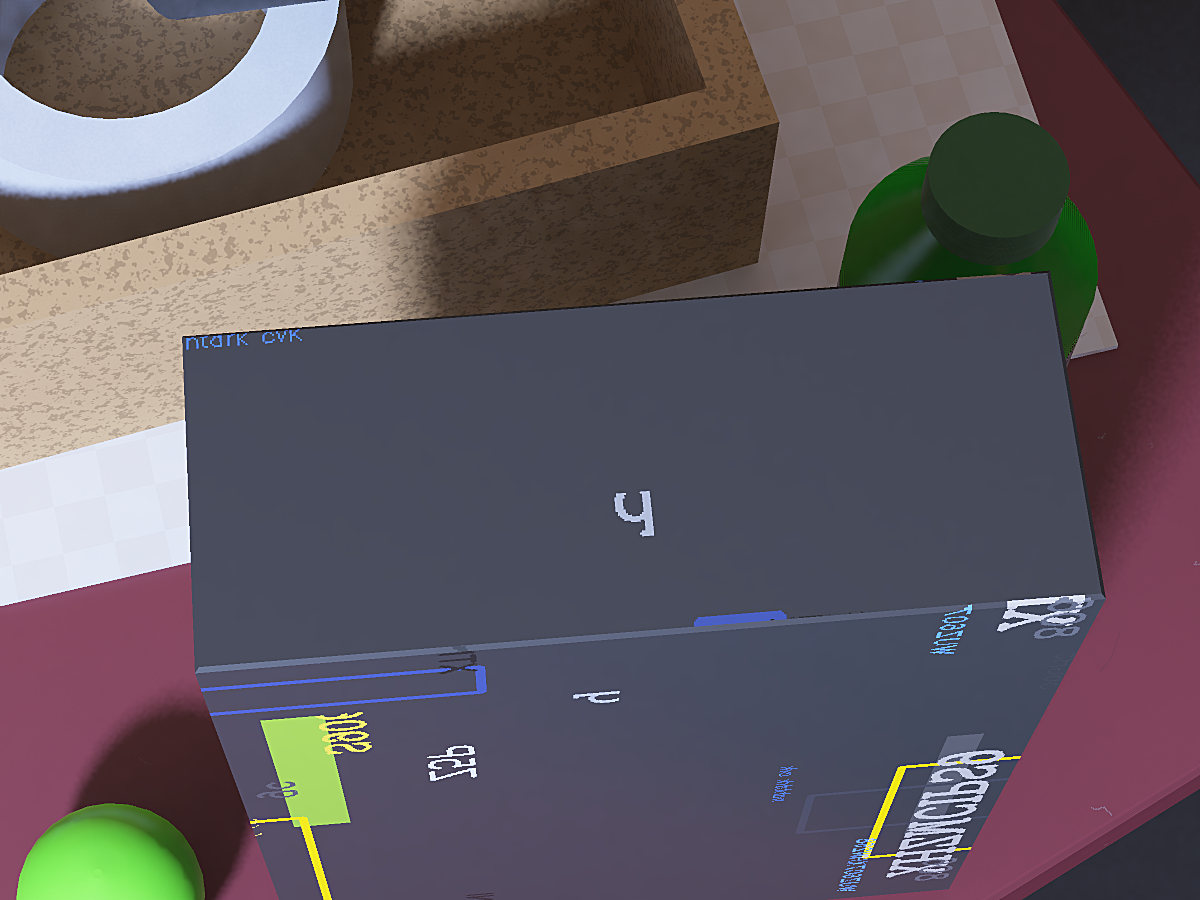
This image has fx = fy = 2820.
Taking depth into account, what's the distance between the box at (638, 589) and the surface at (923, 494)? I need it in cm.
5.3
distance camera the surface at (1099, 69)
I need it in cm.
76.6
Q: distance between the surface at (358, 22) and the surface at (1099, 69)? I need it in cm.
20.1
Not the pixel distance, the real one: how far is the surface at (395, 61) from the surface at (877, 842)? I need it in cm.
25.9
